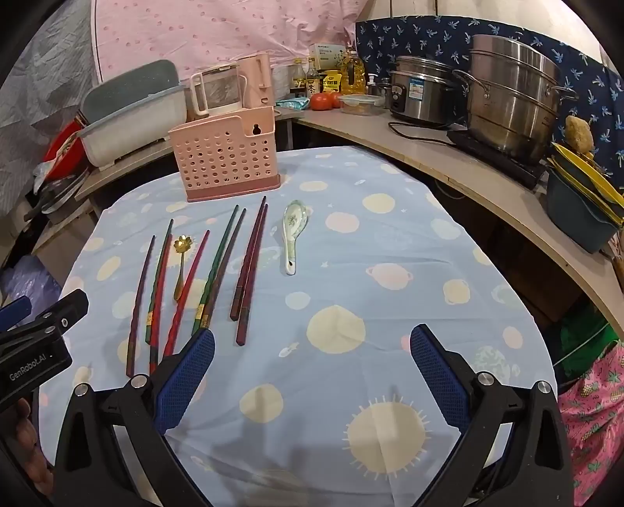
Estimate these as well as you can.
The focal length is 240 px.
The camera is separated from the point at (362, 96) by 31.0 in.
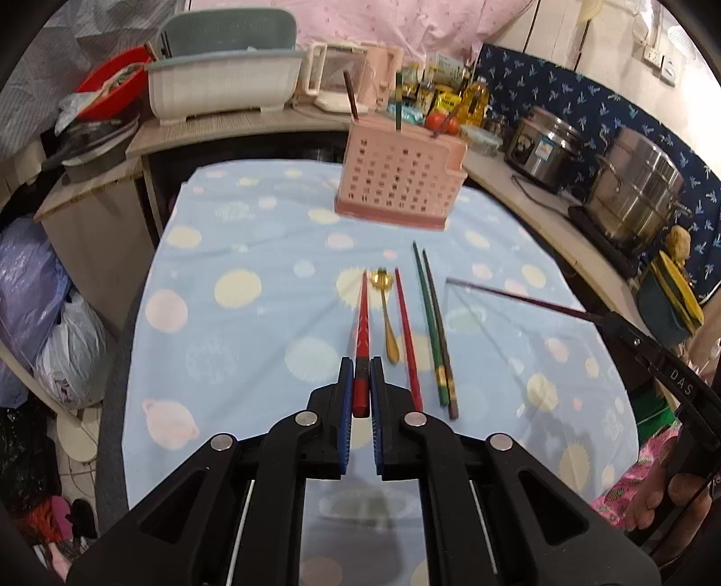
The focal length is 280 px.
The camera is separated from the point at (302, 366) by 9.3 in.
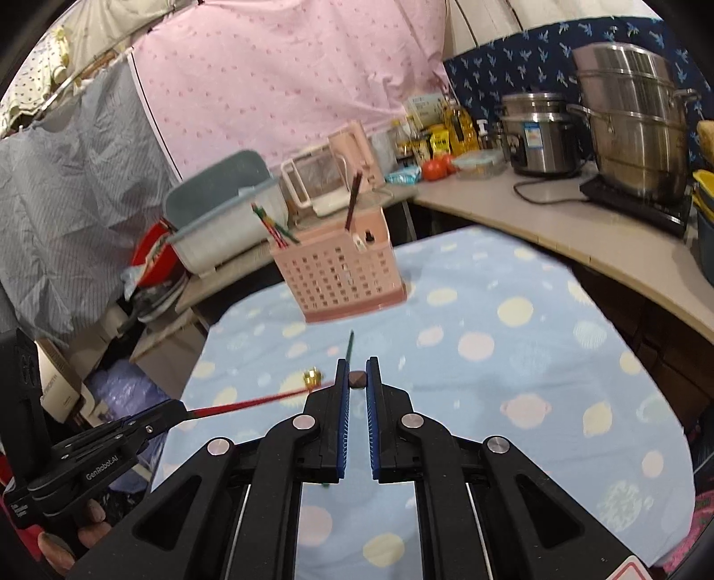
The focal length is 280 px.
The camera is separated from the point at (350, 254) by 16.2 in.
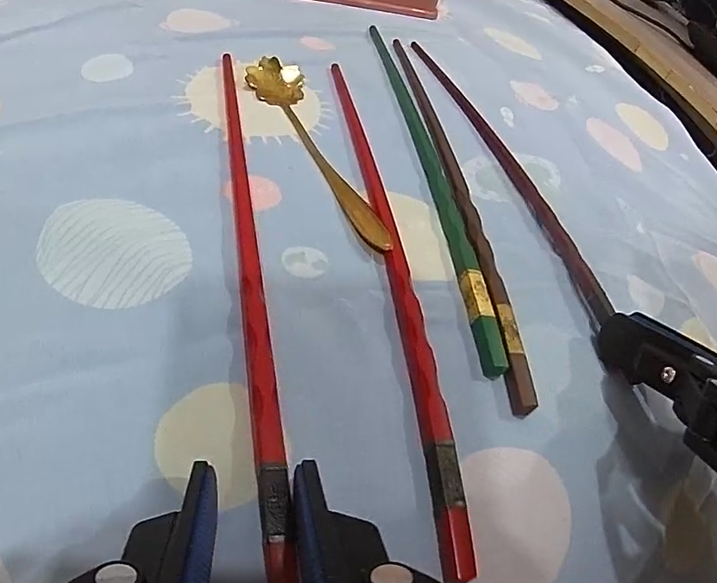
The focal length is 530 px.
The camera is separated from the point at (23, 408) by 4.5 in.
